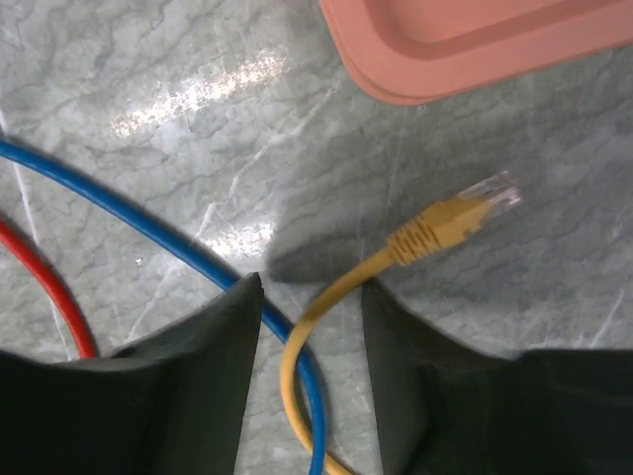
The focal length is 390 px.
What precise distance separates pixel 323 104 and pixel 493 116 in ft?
0.173

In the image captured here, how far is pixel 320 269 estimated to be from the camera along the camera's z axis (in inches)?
5.96

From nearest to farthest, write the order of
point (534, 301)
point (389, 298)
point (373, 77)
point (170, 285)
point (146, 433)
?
point (146, 433) < point (373, 77) < point (389, 298) < point (534, 301) < point (170, 285)

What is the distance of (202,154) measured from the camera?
140mm

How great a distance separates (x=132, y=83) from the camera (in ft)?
0.439

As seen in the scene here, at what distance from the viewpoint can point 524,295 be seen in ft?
0.463

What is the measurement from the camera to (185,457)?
0.076 m

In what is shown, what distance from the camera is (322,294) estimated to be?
153 mm

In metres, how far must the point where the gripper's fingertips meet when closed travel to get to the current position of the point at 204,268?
0.043

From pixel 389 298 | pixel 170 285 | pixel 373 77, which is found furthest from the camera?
pixel 170 285

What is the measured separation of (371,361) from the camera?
0.407ft

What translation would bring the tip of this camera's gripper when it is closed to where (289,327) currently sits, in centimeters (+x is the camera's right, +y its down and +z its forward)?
(-0.9, 2.0, 1.4)

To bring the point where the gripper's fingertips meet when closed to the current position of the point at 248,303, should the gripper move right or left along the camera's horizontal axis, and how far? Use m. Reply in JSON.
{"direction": "left", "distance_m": 0.019}

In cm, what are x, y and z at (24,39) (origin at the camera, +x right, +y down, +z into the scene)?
(-10.4, -6.8, 13.4)

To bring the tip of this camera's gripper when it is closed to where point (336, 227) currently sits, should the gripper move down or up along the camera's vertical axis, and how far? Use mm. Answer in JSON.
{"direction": "up", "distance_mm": 22}

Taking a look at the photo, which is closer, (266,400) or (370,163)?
(370,163)

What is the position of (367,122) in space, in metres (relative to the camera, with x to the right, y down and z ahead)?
(0.014, -0.037, 0.126)

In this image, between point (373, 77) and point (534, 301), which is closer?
point (373, 77)

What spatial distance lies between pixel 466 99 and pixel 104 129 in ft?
0.417

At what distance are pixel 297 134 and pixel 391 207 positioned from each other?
0.134 feet

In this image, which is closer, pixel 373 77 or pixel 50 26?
pixel 373 77

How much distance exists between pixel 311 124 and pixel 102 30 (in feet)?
0.250

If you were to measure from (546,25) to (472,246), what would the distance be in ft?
0.250

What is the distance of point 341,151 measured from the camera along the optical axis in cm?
13.1

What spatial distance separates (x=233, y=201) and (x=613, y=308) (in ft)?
0.468

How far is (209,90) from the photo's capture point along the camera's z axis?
0.130 m

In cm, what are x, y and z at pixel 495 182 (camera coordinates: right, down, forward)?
(5.6, -1.7, 12.7)
